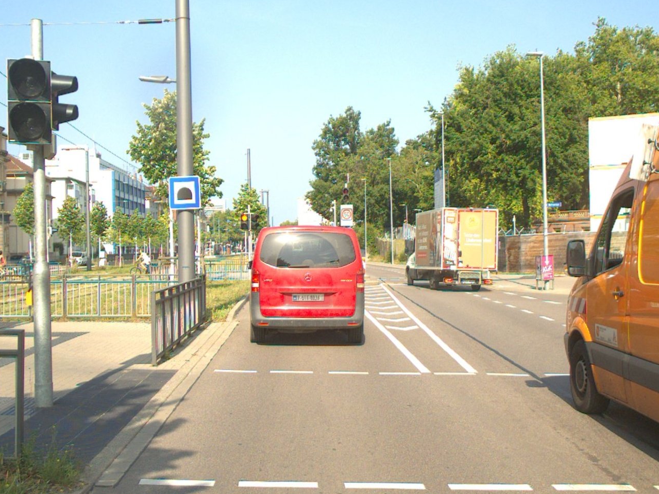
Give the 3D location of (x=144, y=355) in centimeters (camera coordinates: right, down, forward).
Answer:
(-264, 147, 1178)

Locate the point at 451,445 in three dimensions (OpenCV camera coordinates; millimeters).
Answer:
(974, 1515, 6674)

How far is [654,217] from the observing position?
6.58 metres

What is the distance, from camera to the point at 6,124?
24.6 feet

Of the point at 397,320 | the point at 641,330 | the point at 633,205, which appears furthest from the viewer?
the point at 397,320

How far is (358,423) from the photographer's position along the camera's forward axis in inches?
295

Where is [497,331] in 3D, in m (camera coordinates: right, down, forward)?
(3.11, 1.50, 15.44)

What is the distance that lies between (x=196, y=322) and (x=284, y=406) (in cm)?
745

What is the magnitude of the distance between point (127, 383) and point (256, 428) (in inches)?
103

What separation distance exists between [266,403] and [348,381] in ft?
5.53

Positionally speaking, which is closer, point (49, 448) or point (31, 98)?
point (49, 448)

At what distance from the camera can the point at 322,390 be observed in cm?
923

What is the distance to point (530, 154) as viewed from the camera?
213 feet

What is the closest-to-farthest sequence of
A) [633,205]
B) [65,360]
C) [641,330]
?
[641,330], [633,205], [65,360]

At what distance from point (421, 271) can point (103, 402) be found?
28.0 m

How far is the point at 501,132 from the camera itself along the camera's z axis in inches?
2516

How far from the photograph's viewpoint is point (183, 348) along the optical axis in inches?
503

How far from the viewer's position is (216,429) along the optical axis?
7110 millimetres

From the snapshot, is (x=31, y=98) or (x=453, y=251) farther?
(x=453, y=251)

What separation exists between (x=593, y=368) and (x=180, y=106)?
19995mm

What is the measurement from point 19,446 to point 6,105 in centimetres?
336

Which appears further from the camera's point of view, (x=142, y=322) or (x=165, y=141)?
(x=165, y=141)

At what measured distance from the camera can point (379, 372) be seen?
10.4 meters
